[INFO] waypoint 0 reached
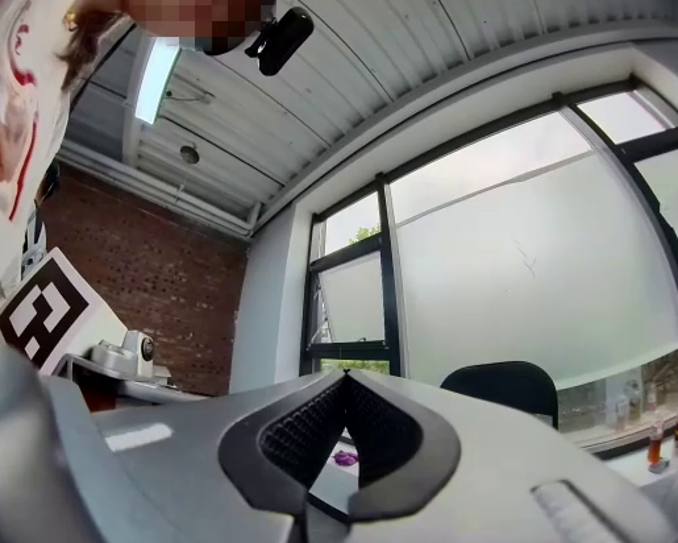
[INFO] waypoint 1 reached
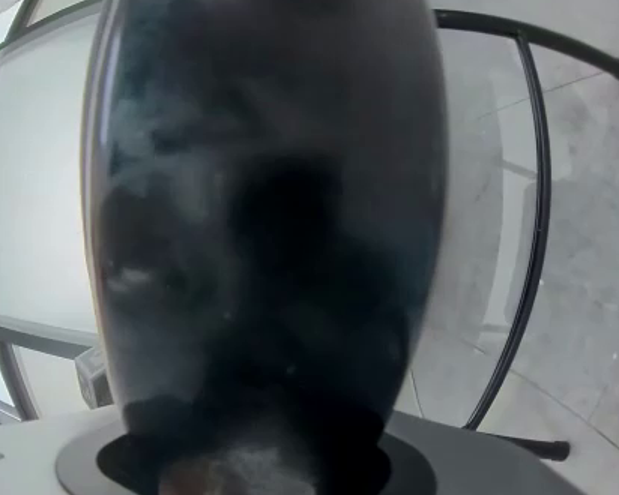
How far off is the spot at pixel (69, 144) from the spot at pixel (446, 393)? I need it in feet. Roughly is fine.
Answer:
5 ft
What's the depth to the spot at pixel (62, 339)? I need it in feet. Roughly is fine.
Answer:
Around 2 ft.
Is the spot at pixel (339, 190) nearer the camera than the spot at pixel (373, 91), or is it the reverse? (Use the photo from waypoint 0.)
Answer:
The spot at pixel (373, 91) is the nearer one.
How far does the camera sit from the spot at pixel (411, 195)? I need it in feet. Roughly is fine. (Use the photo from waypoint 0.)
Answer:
That's 5 ft.
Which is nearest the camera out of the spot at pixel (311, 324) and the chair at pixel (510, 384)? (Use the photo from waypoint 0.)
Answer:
The chair at pixel (510, 384) is nearer.
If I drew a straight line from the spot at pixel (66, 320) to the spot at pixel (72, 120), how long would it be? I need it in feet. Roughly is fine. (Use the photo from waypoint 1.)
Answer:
It comes to 3 ft.
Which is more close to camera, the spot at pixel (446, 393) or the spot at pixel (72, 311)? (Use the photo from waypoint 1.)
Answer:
The spot at pixel (446, 393), by the look of it.
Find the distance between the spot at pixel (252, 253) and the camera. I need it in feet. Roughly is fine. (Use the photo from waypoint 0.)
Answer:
I'd estimate 8 ft.
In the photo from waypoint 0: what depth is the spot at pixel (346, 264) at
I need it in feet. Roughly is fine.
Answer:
The camera is 6 ft from the spot at pixel (346, 264).
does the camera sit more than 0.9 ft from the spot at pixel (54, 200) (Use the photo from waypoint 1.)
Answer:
Yes.
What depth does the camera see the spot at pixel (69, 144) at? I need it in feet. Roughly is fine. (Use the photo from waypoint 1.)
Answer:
Somewhere near 2 ft.
